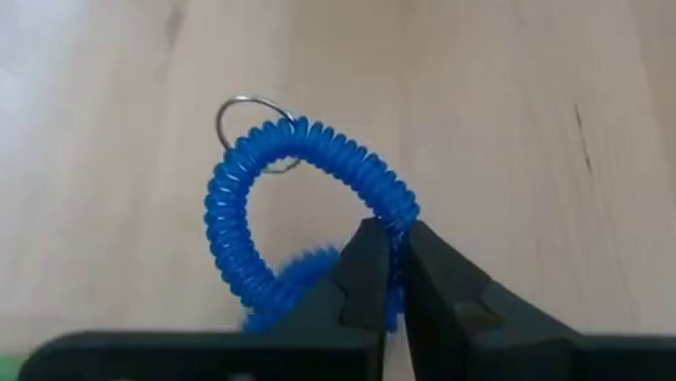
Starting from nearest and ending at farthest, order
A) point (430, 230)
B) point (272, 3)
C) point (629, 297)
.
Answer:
point (430, 230)
point (629, 297)
point (272, 3)

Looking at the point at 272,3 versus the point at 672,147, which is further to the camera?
the point at 272,3

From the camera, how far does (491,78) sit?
172mm

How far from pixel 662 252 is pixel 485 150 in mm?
67

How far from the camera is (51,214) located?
6.80 inches

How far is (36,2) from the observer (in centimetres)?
20.8

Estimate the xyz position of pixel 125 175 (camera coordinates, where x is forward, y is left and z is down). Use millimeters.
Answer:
(175, 82, -6)

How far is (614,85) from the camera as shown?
0.166 meters

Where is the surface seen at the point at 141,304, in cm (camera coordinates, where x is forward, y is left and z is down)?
(15.8, 6.8, 3.9)

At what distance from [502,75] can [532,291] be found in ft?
0.268

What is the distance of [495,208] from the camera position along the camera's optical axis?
156 millimetres

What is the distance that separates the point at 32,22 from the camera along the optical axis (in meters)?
0.204

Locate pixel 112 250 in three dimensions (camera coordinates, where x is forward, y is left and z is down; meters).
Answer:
(0.166, 0.082, 0.022)

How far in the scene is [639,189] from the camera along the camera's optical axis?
0.502 ft

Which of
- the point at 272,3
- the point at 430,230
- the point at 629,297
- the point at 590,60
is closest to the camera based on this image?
the point at 430,230

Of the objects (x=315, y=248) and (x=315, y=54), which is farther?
(x=315, y=54)

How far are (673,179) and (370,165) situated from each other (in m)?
0.119

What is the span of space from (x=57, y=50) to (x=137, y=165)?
0.238 feet

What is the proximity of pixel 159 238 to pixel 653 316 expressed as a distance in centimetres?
16.9

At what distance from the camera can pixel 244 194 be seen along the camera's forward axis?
4.41 inches

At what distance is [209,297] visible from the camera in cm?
15.7

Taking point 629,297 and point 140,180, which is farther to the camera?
point 140,180

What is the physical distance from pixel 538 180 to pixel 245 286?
0.109 meters
